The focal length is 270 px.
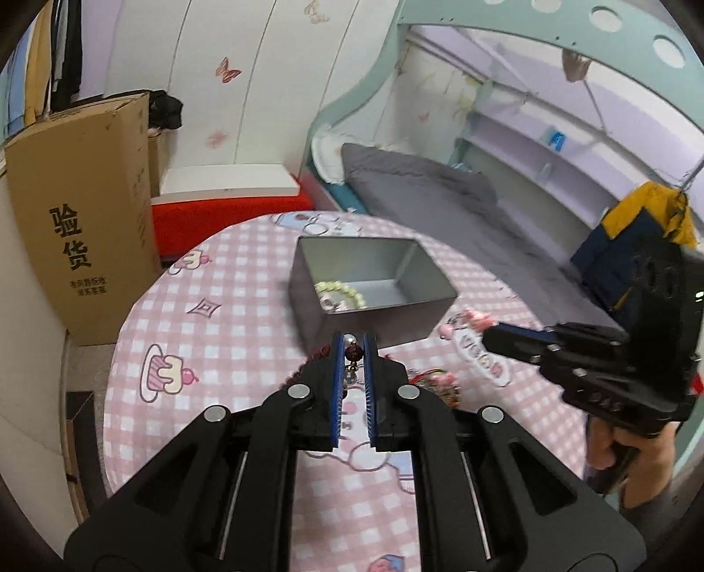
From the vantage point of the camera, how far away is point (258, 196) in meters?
1.094

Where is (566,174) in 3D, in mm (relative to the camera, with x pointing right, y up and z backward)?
(1240, 562, -1154)

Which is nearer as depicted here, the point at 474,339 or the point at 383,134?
the point at 474,339

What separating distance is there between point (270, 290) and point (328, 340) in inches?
3.83

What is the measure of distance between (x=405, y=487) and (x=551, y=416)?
22.1 centimetres

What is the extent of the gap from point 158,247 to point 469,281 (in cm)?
113.7

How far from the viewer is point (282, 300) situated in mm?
270

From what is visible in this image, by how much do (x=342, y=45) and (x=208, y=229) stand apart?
1111 millimetres

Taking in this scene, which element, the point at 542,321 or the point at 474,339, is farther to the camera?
the point at 542,321

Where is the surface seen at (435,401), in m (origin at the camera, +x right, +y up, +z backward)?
(0.024, -0.039, -0.072)

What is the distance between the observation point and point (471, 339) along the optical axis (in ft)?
0.999

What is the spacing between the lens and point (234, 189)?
3.397 feet

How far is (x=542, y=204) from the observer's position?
53.22 inches

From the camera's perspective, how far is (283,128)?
123.4cm

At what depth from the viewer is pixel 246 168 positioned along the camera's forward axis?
121.6cm

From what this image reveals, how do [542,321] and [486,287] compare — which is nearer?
[486,287]

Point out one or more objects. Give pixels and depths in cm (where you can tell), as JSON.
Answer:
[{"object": "pink checked table", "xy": [229, 335], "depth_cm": 22.0}, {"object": "dark red bead bracelet", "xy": [352, 352]}]

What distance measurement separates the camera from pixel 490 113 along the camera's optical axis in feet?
5.027
